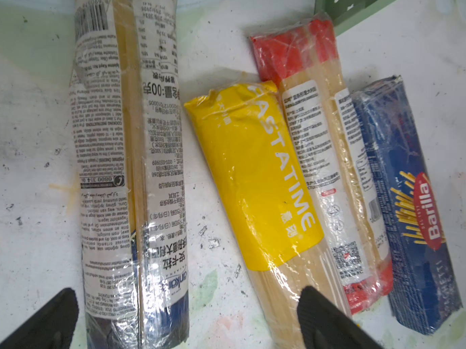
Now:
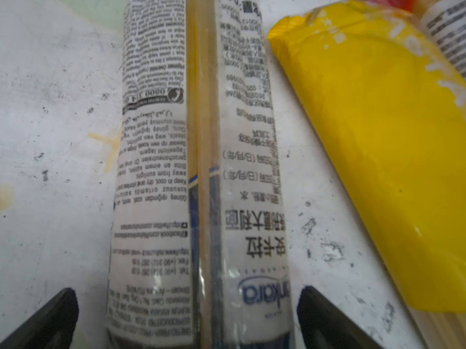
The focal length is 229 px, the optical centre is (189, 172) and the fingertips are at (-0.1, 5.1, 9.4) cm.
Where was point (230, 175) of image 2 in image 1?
[154, 228]
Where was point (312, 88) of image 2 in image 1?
[209, 151]
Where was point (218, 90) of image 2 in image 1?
[147, 175]
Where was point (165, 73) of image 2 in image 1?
[111, 165]
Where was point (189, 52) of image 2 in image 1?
[126, 147]
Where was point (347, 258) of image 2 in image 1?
[222, 245]
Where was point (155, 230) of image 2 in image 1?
[112, 266]
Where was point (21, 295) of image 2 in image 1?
[21, 301]
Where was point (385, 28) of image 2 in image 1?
[255, 112]
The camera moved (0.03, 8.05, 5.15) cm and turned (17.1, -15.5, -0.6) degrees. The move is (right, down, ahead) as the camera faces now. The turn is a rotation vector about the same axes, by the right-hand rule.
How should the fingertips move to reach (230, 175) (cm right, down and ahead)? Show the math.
Match in image 1: (154, 228)
Lens distortion: small
Corrected for the turn = (154, 228) rotated by (-17.1, 15.5, 0.6) degrees = (215, 308)
Disparity in y = 308 - 175 = 133 px
Pixels from centre = 308 - 172 = 136 px
Depth = (focal length * move down - pixels from centre * move ahead) / disparity = (229 * 8.05 - 136 * 5.15) / 133 = (1843.45 - 700.4) / 133 = 1143.05 / 133 = 8.6 cm
Right of the camera = (x - centre x) * depth / focal length = (230 - 189) * 8.6 / 229 = 1.5 cm
Down from the camera = (y - centre y) * depth / focal length = (175 - 172) * 8.6 / 229 = 0.1 cm
From the fingertips = (right, down, depth) - fingertips = (1.5, 0.1, 8.6) - (-0.1, 5.1, 9.4) = (1.6, -5.0, -0.8) cm
Between the fingers? no
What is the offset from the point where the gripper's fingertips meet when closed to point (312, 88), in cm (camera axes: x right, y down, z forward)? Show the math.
Match in image 1: (209, 151)
Lens distortion: small
Corrected for the turn = (209, 151) rotated by (-17.1, 15.5, 0.6) degrees = (276, 222)
Disparity in y = 222 - 88 = 134 px
Pixels from centre = 222 - 172 = 50 px
Depth = (focal length * move down - pixels from centre * move ahead) / disparity = (229 * 8.05 - 50 * 5.15) / 134 = (1843.45 - 257.5) / 134 = 1585.95 / 134 = 11.8 cm
Right of the camera ≈ 6.4 cm
Down from the camera ≈ -4.1 cm
From the fingertips = (right, down, depth) - fingertips = (6.4, -4.1, 11.8) - (-0.1, 5.1, 9.4) = (6.5, -9.2, 2.4) cm
Between the fingers? no
